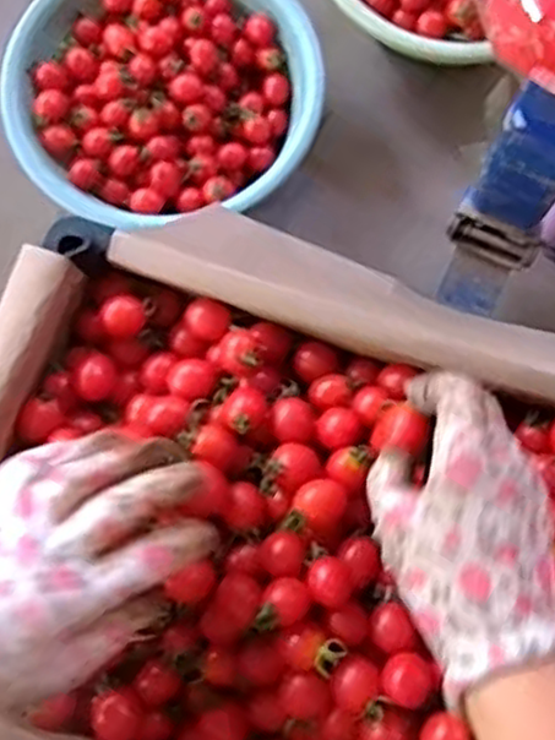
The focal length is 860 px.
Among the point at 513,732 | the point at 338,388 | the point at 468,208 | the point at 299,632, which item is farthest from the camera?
the point at 468,208

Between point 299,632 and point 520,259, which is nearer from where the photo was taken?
point 299,632

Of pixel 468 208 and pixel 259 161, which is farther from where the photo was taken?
pixel 259 161

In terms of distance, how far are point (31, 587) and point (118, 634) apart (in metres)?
0.059

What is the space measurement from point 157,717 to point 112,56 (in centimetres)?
52.2

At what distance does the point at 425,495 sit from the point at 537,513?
0.050 m

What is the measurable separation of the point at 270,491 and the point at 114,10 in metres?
0.480

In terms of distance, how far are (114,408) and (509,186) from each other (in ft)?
1.025

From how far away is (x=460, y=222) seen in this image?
0.676 metres

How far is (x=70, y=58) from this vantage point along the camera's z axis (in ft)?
2.393

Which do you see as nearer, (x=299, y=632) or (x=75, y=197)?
(x=299, y=632)

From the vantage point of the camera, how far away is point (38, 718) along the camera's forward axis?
476 mm

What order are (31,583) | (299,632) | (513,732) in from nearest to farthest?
(513,732) → (31,583) → (299,632)

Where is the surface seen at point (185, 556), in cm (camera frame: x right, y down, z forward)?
(-4.2, 8.7, 41.5)

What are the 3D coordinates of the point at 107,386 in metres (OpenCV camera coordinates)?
(-0.098, 0.009, 0.510)

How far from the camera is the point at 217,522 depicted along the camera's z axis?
0.478 meters

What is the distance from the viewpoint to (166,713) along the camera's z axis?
1.591 ft

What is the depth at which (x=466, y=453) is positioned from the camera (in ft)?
1.220

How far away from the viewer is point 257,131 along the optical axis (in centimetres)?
74.2

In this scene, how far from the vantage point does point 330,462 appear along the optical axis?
47.5 cm

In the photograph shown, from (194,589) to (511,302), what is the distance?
1.425ft

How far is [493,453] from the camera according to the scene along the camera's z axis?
37.4 centimetres

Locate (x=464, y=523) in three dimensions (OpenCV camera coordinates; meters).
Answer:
(0.080, 0.065, 0.364)
